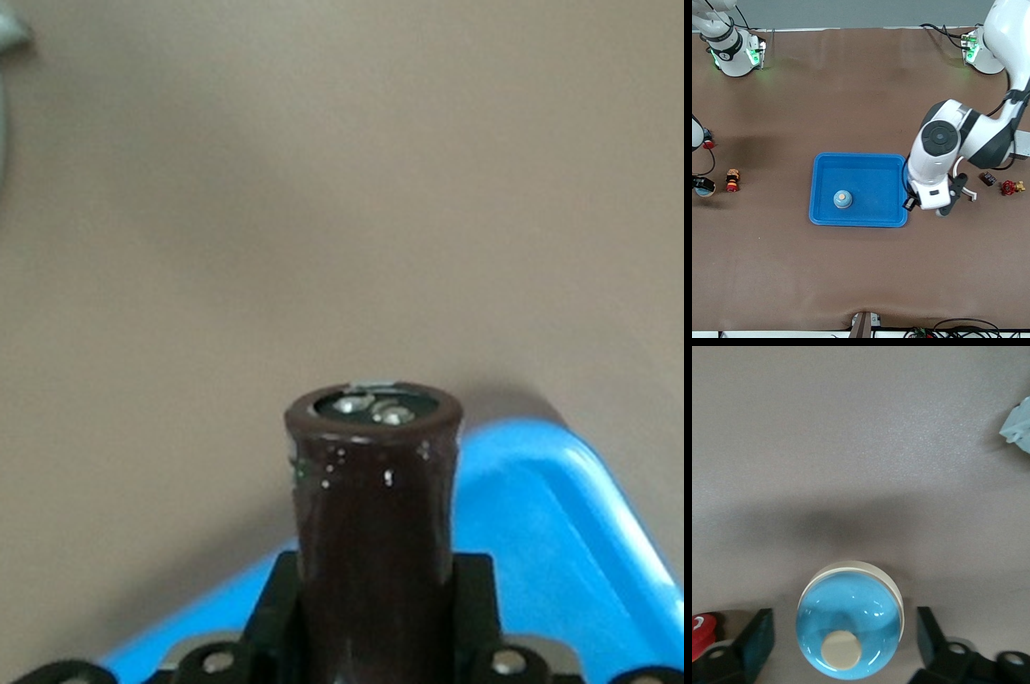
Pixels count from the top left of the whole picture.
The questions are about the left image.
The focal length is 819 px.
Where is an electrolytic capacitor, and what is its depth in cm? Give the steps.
Position in the image: (375, 575)
Edges: (299, 579), (453, 579)
Size in the image = 453 - 299 = 154 px
Physical size ≈ 2.6 cm
Distance = focal length · physical size / size in the image = 819 · 2.6 / 154 = 13.8 cm
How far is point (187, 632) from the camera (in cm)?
32.0
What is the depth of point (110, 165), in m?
0.33
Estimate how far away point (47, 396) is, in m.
0.34
